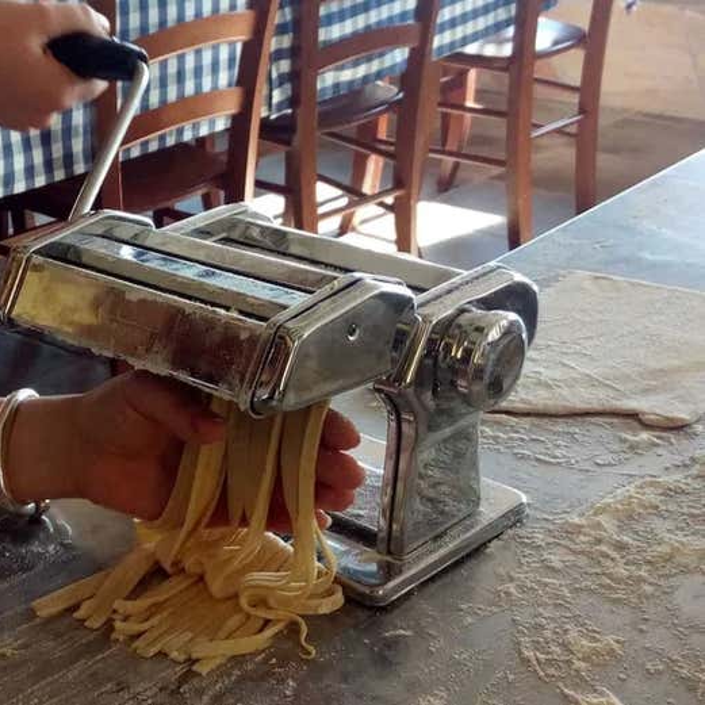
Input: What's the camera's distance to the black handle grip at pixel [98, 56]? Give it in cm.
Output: 103.0cm
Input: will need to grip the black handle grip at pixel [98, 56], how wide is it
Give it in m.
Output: 0.022m
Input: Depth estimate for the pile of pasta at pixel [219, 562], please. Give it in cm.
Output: 107.1cm
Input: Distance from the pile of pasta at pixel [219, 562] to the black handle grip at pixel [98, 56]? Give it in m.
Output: 0.281m
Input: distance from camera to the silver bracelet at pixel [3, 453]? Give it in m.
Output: 1.097m
